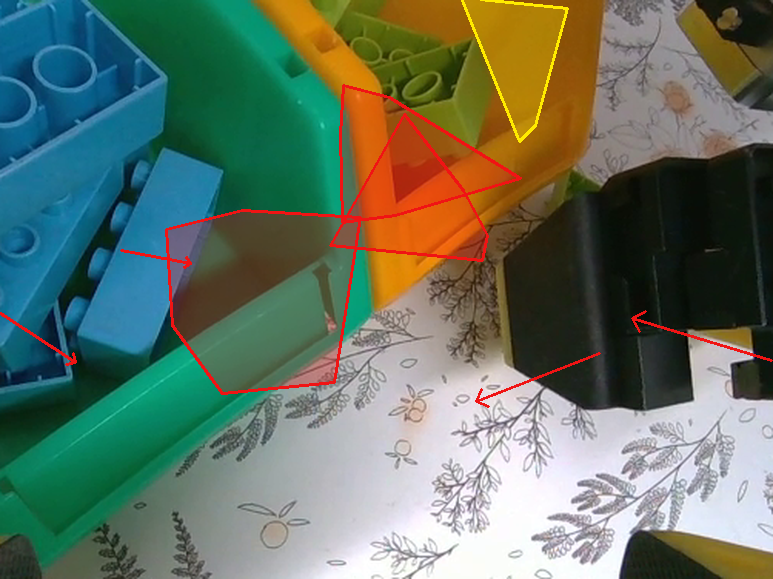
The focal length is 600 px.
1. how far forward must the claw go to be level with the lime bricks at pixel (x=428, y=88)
Estimated 137mm.
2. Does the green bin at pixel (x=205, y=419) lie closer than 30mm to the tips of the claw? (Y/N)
N
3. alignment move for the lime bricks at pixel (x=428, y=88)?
Jog 33mm to the right and 62mm up.
